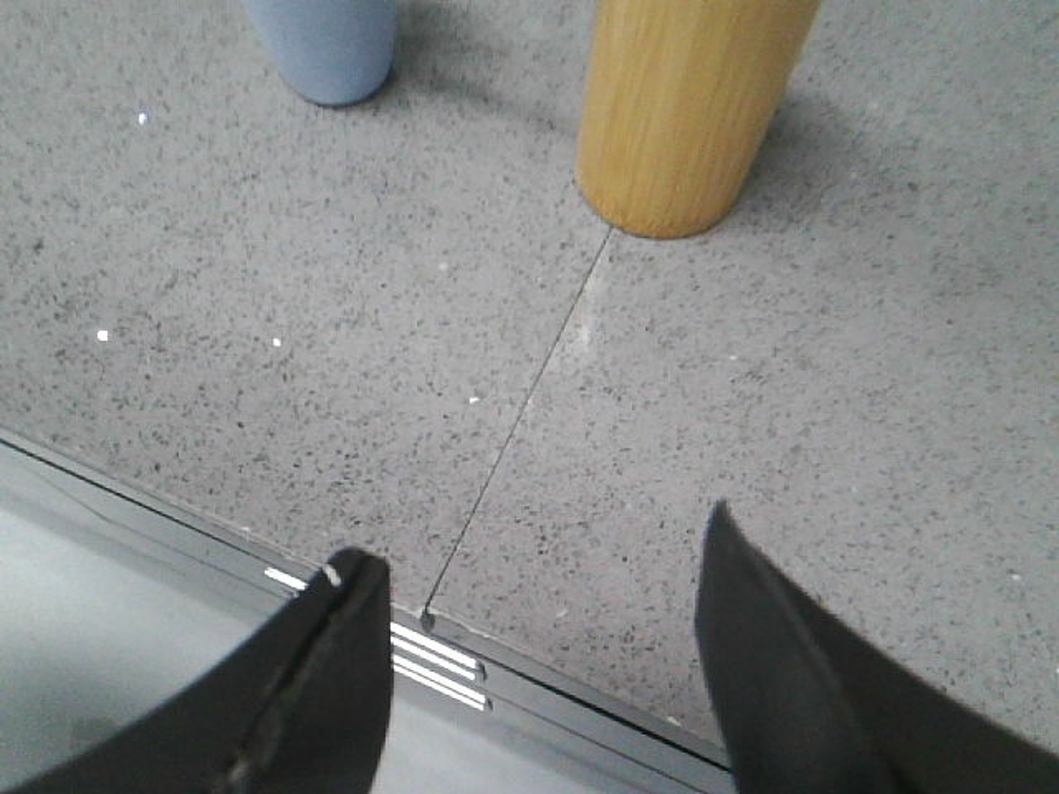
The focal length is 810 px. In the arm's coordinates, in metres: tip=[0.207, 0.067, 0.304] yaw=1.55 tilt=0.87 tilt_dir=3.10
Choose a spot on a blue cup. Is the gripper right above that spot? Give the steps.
Blue cup: at (328, 48)
Where the gripper would land: (537, 743)
Offset right in the image ~ -0.088 m
Offset up in the image ~ 0.281 m
Image right, in the arm's axes = (cos(yaw), sin(yaw)) = (cos(1.55), sin(1.55)) = (0.021, 1.000)
Image up, in the arm's axes = (-sin(yaw), cos(yaw)) = (-1.000, 0.021)
Move = offset right * image right + offset up * image up = -0.088 * (0.021, 1.000) + 0.281 * (-1.000, 0.021) = (-0.283, -0.082) m
Goal = tip + move = (0.207, 0.067) + (-0.283, -0.082) = (-0.076, -0.015) m
Distance to move = sqrt((-0.283)**2 + (-0.082)**2) = 0.295 m
Lined up (within 0.02 m)? 0.295 >= 0.02, so no
